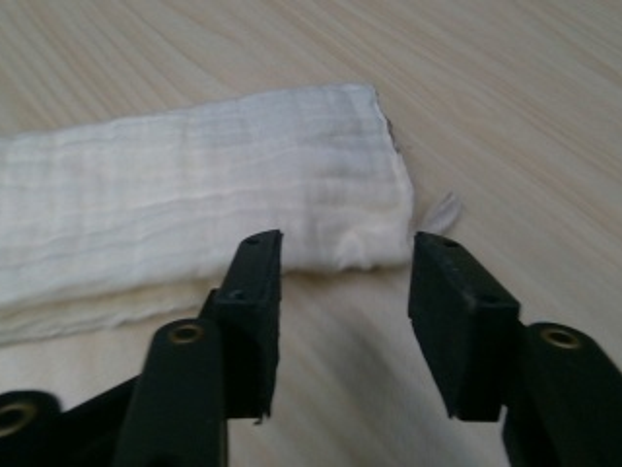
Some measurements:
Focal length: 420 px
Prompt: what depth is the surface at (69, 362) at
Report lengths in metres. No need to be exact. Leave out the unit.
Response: 0.13

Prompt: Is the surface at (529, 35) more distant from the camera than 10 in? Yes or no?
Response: No.

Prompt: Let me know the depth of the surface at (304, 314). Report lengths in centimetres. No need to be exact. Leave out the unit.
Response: 14

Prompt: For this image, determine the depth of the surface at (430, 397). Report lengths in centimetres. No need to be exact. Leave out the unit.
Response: 13

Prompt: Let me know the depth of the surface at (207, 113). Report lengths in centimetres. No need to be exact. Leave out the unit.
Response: 17

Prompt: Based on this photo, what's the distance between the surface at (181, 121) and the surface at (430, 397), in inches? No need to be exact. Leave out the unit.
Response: 5

